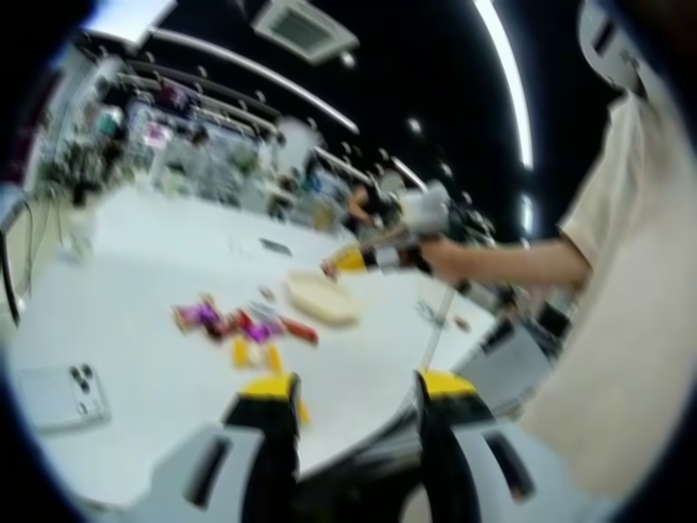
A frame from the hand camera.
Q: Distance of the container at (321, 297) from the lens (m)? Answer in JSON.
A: {"answer_m": 0.610}
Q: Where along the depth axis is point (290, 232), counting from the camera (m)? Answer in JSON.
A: {"answer_m": 1.152}
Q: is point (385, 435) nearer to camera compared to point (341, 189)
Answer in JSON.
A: {"answer": true}
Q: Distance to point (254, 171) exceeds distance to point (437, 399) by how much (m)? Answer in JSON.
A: {"answer_m": 2.257}
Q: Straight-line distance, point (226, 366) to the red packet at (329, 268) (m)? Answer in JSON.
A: {"answer_m": 0.213}
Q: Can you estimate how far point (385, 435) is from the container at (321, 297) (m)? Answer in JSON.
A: {"answer_m": 0.402}
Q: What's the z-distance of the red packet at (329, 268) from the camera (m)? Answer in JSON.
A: {"answer_m": 0.356}
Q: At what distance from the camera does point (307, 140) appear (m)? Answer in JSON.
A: {"answer_m": 4.681}
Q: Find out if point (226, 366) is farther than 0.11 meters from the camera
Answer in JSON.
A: {"answer": true}
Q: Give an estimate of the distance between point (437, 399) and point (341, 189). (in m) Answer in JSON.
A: {"answer_m": 5.280}
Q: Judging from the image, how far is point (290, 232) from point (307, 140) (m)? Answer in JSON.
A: {"answer_m": 4.498}
